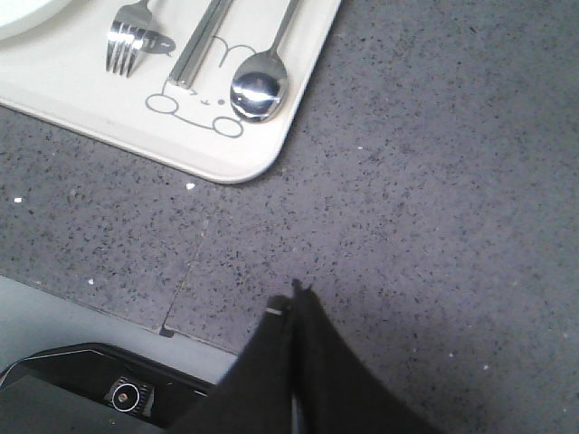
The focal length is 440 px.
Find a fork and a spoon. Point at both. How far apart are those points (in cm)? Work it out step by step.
Fork: at (131, 22), depth ≈ 30.6 cm
Spoon: at (258, 90), depth ≈ 29.8 cm
Offset in the image plane ≈ 9.9 cm
Depth offset = 30.6 − 29.8 = 0.8 cm
Distance = √(offset in the image plane² + depth offset²) = √(9.9² + 0.8²) = 9.9 cm
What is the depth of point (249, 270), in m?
0.265
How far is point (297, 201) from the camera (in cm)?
28.1
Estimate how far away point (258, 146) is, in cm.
29.0
